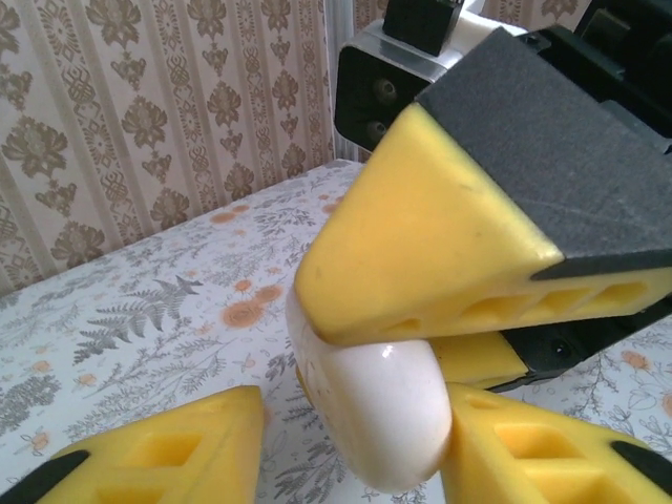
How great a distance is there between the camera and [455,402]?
7.5 cm

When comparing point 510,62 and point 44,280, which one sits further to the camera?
point 44,280

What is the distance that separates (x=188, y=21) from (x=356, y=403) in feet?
2.223

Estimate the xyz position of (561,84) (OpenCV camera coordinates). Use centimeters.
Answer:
(3.8, -2.9, 6.9)

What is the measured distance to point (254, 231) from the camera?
61.8 centimetres

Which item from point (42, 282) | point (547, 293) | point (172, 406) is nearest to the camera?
point (547, 293)

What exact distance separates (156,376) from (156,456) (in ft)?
1.114

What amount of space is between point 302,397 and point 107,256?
0.395 metres

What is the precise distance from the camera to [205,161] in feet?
2.234

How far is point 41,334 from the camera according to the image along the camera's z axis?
43.1cm

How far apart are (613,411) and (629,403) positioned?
17 millimetres

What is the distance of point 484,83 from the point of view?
6.9cm

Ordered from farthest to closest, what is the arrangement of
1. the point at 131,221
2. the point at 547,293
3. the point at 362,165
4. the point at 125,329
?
the point at 362,165 > the point at 131,221 > the point at 125,329 > the point at 547,293

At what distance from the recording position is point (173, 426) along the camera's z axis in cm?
7.0

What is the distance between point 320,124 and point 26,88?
1.716 feet

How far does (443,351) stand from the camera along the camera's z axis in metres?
0.117

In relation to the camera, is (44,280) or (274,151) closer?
(44,280)

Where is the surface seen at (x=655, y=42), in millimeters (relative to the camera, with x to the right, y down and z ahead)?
(68, -45, 87)

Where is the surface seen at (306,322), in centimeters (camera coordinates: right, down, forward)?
(-0.6, 1.2, 7.2)

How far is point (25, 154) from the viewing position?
48.6cm

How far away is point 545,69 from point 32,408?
438 millimetres

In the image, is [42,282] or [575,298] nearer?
[575,298]

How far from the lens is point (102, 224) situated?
577 mm
